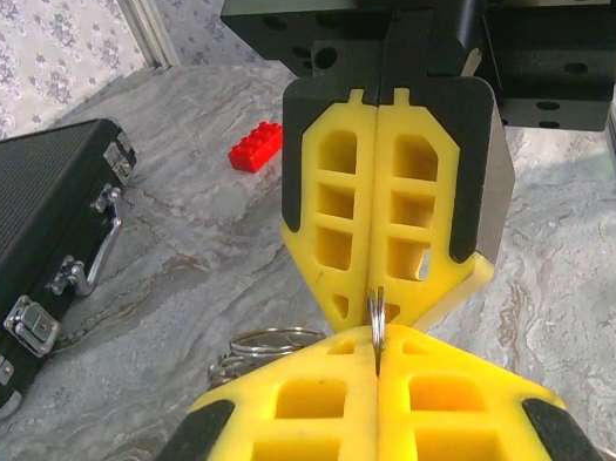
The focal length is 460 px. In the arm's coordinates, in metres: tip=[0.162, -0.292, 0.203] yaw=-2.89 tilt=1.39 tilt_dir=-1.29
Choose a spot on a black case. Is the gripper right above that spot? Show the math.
Black case: at (39, 238)
Going straight down, the gripper lands: below the picture
Error right in the picture ≈ -0.275 m
Error up in the picture ≈ 0.199 m
Picture right, in the arm's axes = (cos(yaw), sin(yaw)) = (cos(-2.89), sin(-2.89)) = (-0.969, -0.249)
Picture up, in the arm's axes = (-sin(yaw), cos(yaw)) = (0.249, -0.969)
Move = error right * picture right + error up * picture up = -0.275 * (-0.969, -0.249) + 0.199 * (0.249, -0.969) = (0.316, -0.124) m
New position = tip + move = (0.162, -0.292) + (0.316, -0.124) = (0.478, -0.416) m
Distance to move = sqrt(0.316^2 + (-0.124)^2) = 0.339 m
Lined up (within 0.02 m)? 0.339 >= 0.02, so no
